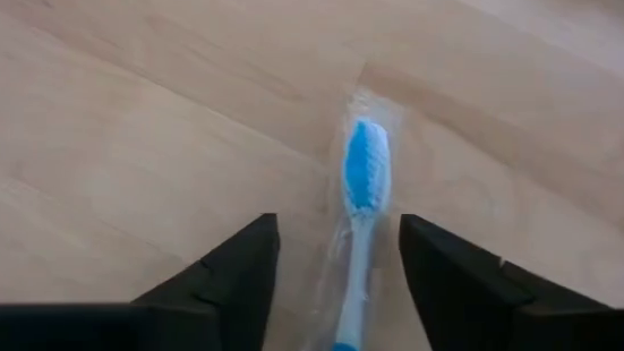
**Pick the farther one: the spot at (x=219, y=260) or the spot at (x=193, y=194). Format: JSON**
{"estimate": "spot at (x=193, y=194)"}

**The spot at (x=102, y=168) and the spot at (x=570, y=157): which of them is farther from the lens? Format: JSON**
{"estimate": "spot at (x=570, y=157)"}

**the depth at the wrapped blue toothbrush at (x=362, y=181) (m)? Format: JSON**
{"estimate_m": 0.109}

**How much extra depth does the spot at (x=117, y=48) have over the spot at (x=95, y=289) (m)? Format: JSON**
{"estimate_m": 0.022}

